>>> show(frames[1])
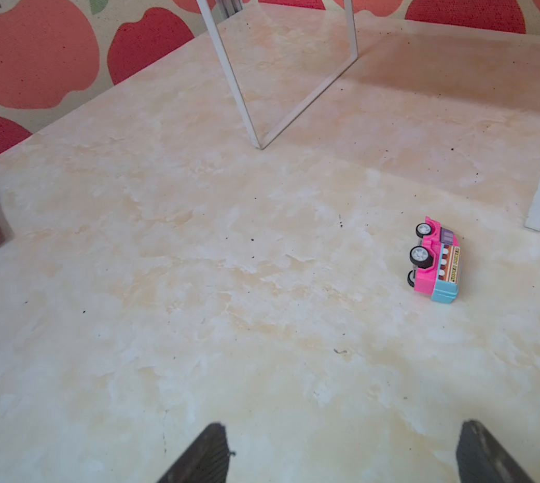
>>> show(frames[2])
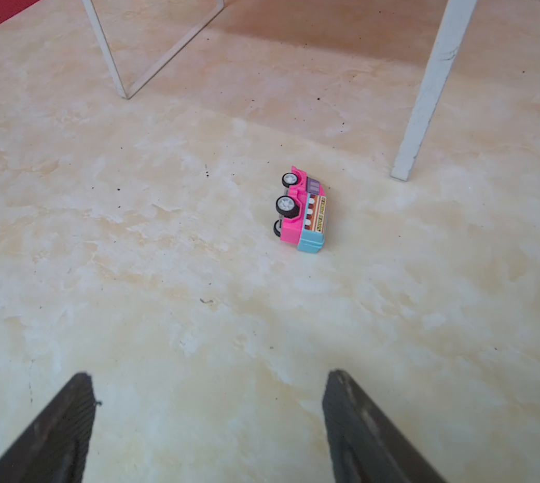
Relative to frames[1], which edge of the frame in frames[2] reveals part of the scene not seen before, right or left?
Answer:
Right.
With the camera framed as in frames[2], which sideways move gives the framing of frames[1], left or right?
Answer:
Left.
